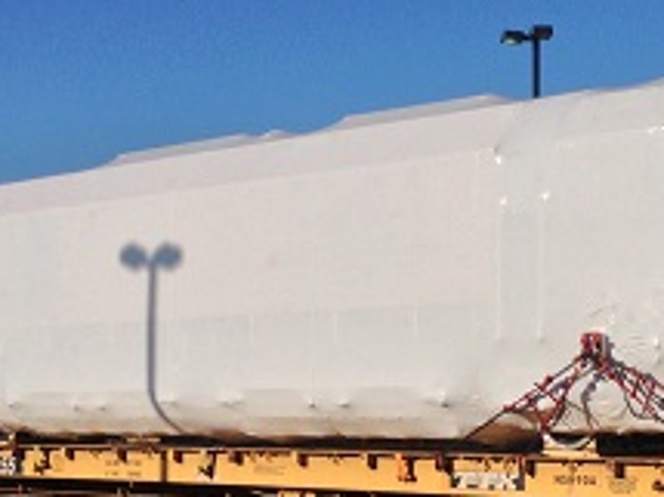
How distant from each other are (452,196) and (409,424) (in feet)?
7.47

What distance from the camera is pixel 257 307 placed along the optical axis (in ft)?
55.7

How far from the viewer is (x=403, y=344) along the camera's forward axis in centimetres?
1551

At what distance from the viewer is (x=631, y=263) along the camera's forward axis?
13.9m

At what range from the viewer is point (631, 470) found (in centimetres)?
1382

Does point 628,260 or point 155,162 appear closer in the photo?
point 628,260

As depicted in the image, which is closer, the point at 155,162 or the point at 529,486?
the point at 529,486

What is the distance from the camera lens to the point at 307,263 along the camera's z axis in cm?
1648

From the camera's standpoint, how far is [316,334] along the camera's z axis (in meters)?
16.4

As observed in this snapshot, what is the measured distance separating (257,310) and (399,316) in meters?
2.02

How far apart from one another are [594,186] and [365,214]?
2621 mm

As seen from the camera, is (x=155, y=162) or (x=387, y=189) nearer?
(x=387, y=189)

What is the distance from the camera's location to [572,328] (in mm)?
14190

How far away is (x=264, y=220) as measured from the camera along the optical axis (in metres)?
17.0

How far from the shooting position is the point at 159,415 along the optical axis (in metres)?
18.4

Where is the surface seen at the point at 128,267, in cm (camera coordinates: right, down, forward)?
(-227, 21, 1850)

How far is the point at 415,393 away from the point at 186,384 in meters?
3.37

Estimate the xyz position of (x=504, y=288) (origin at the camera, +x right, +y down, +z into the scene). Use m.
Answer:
(1.58, 0.37, 14.74)

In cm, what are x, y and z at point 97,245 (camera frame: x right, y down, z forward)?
(-269, -4, 1905)

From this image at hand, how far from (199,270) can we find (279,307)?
1273 mm

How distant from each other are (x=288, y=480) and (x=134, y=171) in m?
4.33
